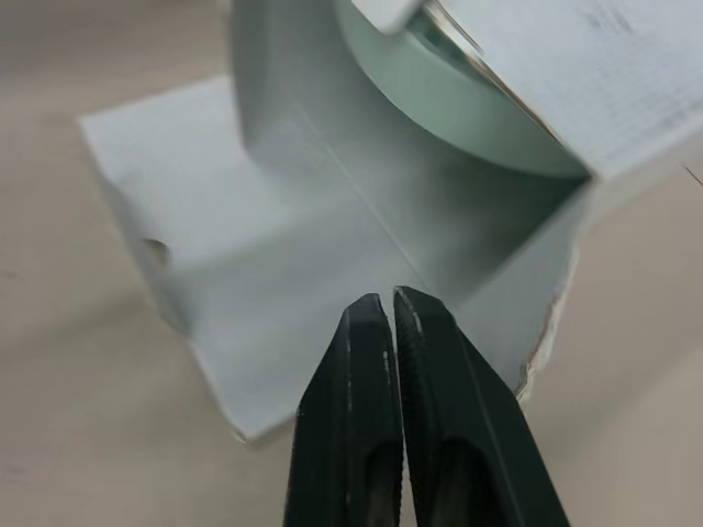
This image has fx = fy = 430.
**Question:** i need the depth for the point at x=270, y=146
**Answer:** approximately 0.186 m

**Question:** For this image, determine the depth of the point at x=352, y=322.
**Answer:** approximately 0.079 m

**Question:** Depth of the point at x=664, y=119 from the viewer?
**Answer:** approximately 0.093 m

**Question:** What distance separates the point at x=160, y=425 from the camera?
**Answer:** approximately 0.134 m

